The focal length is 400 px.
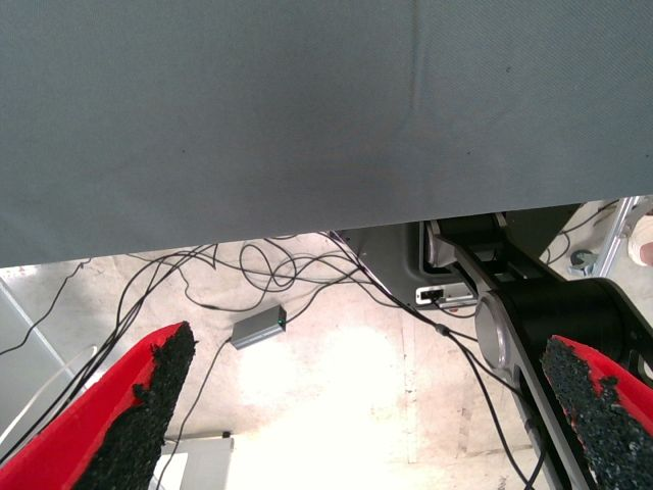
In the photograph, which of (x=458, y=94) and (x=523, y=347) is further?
(x=523, y=347)

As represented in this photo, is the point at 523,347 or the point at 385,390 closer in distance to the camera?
the point at 523,347

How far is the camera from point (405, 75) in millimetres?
195

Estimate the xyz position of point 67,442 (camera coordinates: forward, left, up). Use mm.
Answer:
(60, 41, -30)

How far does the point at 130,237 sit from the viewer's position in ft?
0.787

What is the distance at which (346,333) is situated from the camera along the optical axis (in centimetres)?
152.3

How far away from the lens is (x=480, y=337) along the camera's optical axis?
0.596 m

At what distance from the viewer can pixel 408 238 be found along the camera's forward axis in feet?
3.003

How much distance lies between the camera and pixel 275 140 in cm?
21.1

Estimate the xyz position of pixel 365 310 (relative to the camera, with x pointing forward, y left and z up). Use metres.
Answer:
(1.466, -0.120, -0.228)

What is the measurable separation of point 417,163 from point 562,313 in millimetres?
401

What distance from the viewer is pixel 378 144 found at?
0.215m

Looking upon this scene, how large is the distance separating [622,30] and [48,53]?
271 mm

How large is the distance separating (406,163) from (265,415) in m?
1.823

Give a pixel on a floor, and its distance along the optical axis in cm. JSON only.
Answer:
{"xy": [327, 409], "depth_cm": 180.6}

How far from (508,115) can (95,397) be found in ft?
0.716

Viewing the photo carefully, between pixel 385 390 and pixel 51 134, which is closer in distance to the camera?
pixel 51 134

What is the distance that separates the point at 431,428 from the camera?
1.933 metres
